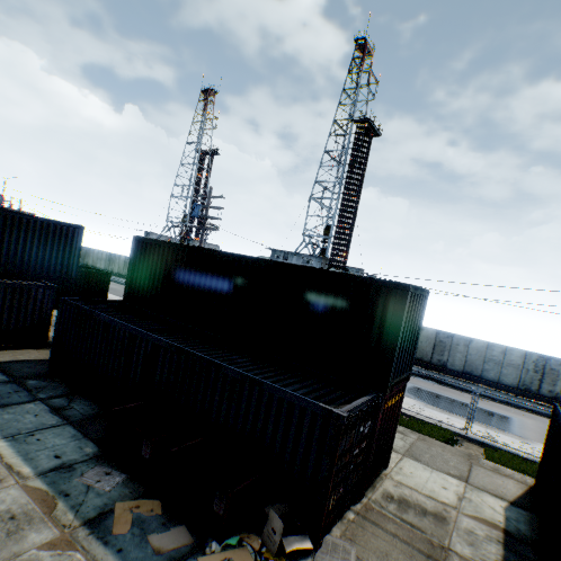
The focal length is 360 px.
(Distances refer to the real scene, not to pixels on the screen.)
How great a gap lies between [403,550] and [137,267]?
45.3ft

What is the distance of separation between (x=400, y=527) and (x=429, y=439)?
22.6 feet

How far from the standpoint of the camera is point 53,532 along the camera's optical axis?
260 inches

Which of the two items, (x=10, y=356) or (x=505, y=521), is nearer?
(x=505, y=521)

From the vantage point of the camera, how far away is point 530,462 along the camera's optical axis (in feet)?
47.9

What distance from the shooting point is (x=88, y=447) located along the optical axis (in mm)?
9525

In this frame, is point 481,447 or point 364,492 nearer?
point 364,492

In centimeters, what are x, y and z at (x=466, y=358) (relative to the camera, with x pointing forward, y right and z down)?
(2848, 1464, 622)

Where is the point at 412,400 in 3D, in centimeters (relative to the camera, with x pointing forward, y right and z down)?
(2016, 740, 677)

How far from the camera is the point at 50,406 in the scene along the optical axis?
11350mm

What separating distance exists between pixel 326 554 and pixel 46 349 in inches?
596

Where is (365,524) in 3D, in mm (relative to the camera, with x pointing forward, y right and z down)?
(8700, 2079, 6004)

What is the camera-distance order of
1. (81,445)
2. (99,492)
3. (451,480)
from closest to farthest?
(99,492) → (81,445) → (451,480)

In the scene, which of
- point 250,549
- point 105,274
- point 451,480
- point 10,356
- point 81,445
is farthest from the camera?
point 105,274

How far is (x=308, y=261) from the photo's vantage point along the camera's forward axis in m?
40.5

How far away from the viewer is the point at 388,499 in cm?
996

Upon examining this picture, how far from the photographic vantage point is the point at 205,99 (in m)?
66.1

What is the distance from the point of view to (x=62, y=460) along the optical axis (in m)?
8.79

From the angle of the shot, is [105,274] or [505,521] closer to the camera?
[505,521]

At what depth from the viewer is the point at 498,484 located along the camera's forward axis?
478 inches

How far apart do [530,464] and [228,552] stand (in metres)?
13.4

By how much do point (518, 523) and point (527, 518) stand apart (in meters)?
0.58

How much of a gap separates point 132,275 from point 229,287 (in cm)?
576
